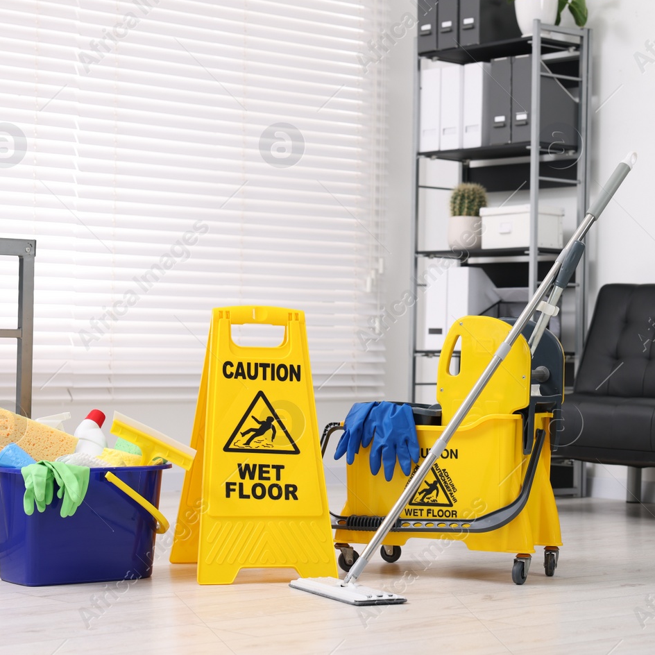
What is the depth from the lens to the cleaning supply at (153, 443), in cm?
275.0
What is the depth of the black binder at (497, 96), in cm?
455.9
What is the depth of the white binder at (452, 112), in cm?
471.9
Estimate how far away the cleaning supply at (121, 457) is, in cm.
265.2
